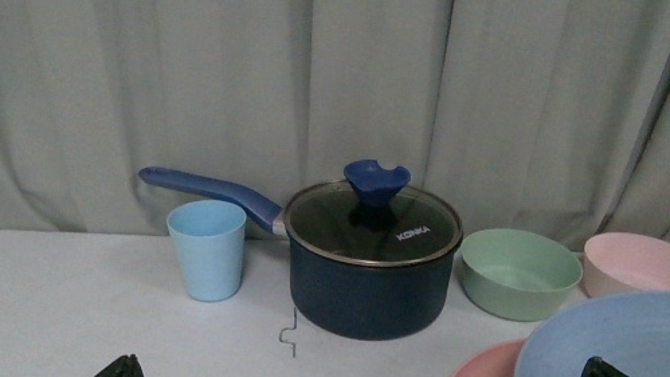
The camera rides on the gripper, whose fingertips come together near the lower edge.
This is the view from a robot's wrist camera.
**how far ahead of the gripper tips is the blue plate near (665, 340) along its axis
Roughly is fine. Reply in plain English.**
Looking down the gripper's axis, the fingertips are behind the blue plate by 25 cm.

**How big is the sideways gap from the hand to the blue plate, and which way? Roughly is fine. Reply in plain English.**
The lateral shift required before the jaws line up with the blue plate is 28 cm to the right.

